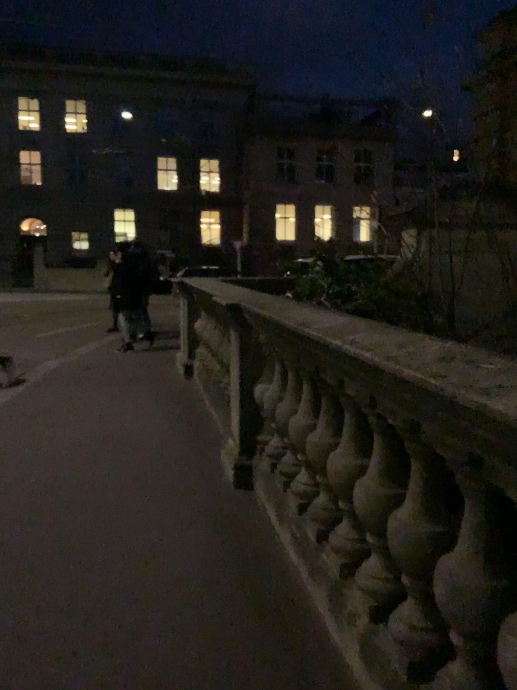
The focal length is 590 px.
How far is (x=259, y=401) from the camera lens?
10.9ft

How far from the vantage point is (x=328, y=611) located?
2.03 meters

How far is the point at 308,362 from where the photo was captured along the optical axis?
2.38 metres

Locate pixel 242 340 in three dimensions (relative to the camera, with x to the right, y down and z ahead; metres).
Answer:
(-0.09, -0.03, 3.51)

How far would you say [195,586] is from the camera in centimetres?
232

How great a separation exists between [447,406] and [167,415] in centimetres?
374

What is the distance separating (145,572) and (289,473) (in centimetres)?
76

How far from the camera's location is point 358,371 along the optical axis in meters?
1.77

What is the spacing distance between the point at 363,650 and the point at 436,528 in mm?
540

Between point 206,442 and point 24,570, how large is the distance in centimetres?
173

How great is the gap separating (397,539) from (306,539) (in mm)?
866

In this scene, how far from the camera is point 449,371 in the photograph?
1190 mm

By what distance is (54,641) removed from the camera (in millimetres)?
2011

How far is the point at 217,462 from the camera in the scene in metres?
3.69

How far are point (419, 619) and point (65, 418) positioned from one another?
371 centimetres

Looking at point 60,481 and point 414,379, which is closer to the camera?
point 414,379

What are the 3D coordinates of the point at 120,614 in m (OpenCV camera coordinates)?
(-0.50, 0.97, 2.15)

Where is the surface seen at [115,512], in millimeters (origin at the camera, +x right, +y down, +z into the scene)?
(-722, 843, 2997)

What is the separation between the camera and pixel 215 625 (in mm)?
2080
